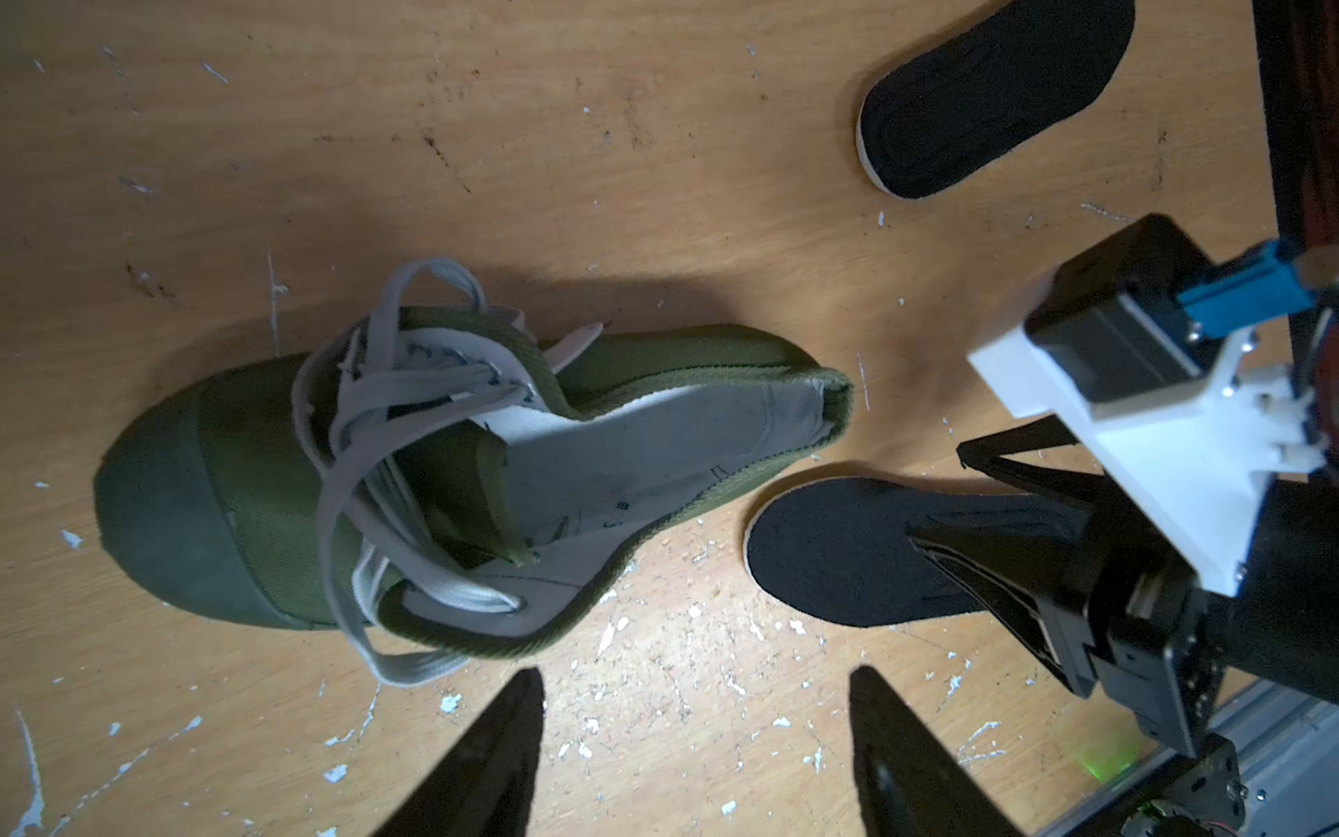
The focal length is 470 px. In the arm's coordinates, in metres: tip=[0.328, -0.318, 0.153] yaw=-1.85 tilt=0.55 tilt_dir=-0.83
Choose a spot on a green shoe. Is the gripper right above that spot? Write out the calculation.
Green shoe: pixel (351, 425)
Where the gripper would land: (595, 532)
Gap right in the image ≈ -0.074 m
Gap up in the image ≈ 0.049 m
Image right, in the arm's axes = (cos(yaw), sin(yaw)) = (cos(-1.85), sin(-1.85)) = (-0.276, -0.961)
Image up, in the arm's axes = (-sin(yaw), cos(yaw)) = (0.961, -0.276)
Move = gap right × image right + gap up × image up = -0.074 × (-0.276, -0.961) + 0.049 × (0.961, -0.276) = (0.068, 0.058) m
Goal = tip + move = (0.328, -0.318) + (0.068, 0.058) = (0.396, -0.260) m
Length of the move = √(0.068² + 0.058²) = 0.089 m
Lined up (within 0.02 m)? 0.089 ≥ 0.02, so no
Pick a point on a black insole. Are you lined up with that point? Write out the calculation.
Black insole: pixel (830, 553)
Where the gripper would land: (595, 532)
Gap right in the image ≈ 0.128 m
Gap up in the image ≈ -0.018 m
Image right, in the arm's axes = (cos(yaw), sin(yaw)) = (cos(-1.85), sin(-1.85)) = (-0.276, -0.961)
Image up, in the arm's axes = (-sin(yaw), cos(yaw)) = (0.961, -0.276)
Move = gap right × image right + gap up × image up = 0.128 × (-0.276, -0.961) + (-0.018) × (0.961, -0.276) = (-0.053, -0.118) m
Goal = tip + move = (0.328, -0.318) + (-0.053, -0.118) = (0.275, -0.436) m
Length of the move = √((-0.053)² + (-0.118)²) = 0.129 m
Lined up (within 0.02 m)? 0.129 ≥ 0.02, so no
